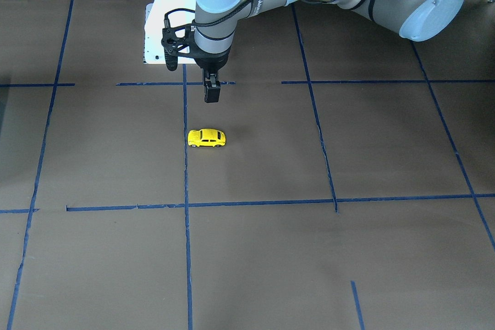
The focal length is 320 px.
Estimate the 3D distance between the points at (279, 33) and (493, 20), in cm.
83.4
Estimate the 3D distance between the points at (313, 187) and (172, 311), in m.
0.488
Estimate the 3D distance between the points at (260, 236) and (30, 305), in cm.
56.6
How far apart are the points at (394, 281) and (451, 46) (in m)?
0.886
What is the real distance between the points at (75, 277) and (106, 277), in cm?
7.2
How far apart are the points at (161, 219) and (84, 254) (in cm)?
20.3
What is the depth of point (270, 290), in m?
0.757
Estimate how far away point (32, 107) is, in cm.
93.4
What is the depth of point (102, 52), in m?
1.028
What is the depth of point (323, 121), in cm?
96.3
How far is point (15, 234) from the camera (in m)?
0.783
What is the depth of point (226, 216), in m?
0.824
